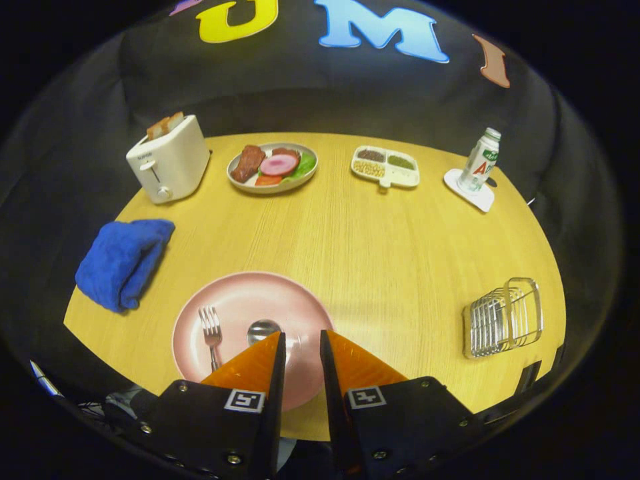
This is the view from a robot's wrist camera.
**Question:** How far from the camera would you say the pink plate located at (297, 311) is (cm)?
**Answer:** 22.6 cm

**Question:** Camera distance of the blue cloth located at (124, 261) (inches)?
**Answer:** 8.0 in

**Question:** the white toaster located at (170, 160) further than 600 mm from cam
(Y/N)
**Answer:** N

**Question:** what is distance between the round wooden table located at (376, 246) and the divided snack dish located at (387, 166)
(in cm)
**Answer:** 25.7 cm

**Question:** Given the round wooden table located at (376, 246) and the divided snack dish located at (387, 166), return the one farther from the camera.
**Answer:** the divided snack dish

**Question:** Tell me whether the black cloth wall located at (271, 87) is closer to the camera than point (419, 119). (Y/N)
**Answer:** Y

